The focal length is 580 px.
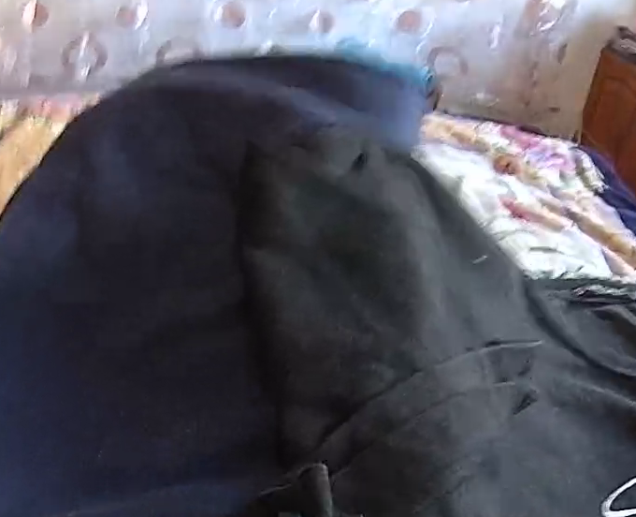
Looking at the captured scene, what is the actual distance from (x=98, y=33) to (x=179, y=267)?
5.960 feet

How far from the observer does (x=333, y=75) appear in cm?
24.6

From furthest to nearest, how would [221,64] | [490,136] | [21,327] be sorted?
[490,136], [221,64], [21,327]

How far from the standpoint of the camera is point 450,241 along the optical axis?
23.5 cm

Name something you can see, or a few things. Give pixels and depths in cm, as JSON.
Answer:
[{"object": "navy garment", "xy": [36, 373], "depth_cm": 14.8}]

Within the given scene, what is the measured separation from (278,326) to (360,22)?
6.092ft

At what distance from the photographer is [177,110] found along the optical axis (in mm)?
234

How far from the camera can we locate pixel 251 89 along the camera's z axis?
0.237 metres

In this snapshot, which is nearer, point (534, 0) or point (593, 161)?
point (593, 161)

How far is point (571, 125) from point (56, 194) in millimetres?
2222

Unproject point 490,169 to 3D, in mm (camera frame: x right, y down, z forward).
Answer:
(350, -194, 1148)

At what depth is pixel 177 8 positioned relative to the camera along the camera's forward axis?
169.8 centimetres

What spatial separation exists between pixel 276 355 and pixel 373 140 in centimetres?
10.0

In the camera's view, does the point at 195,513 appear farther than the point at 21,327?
No

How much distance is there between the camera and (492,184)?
1.084 metres

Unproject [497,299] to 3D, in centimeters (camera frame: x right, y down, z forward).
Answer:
(8.3, 1.7, 25.8)

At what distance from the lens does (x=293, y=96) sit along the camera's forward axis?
0.232m

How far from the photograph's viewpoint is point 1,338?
0.498ft
